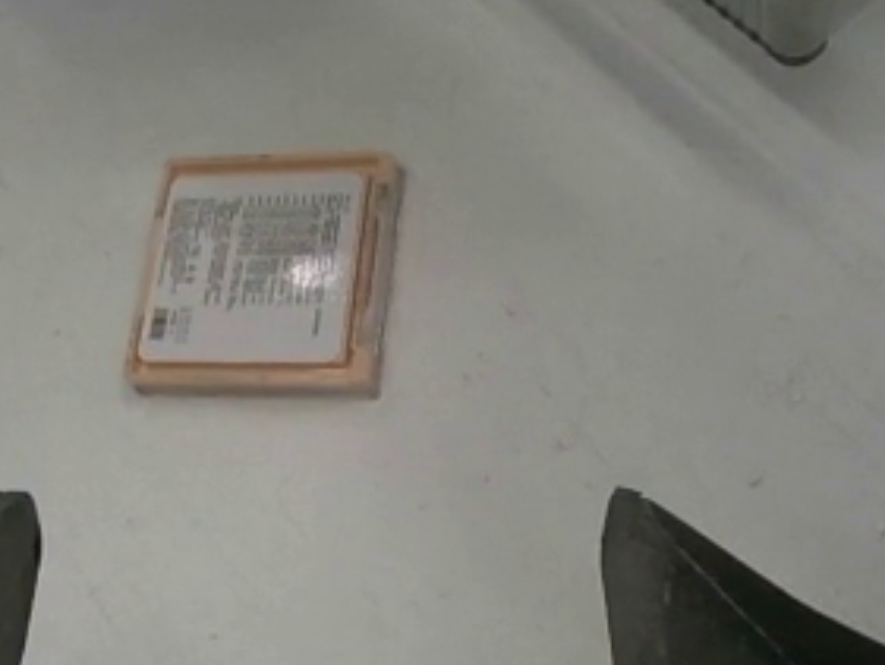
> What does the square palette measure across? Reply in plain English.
Probably around 7.0 cm.
